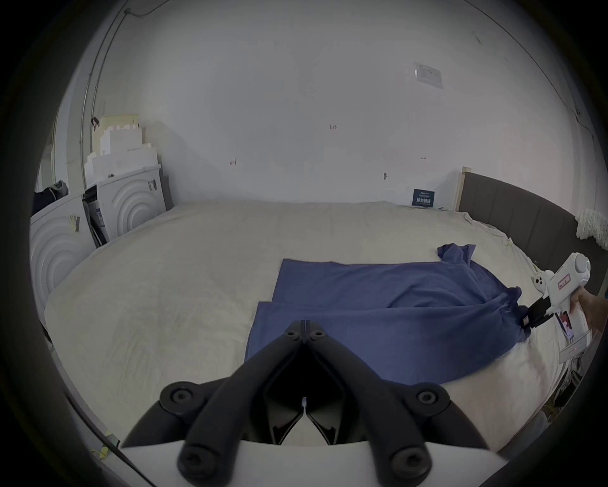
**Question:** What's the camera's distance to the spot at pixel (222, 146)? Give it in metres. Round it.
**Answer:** 1.00 metres

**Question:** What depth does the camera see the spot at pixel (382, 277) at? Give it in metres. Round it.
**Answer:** 0.39 metres

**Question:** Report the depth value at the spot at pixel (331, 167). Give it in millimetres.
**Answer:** 1025 millimetres

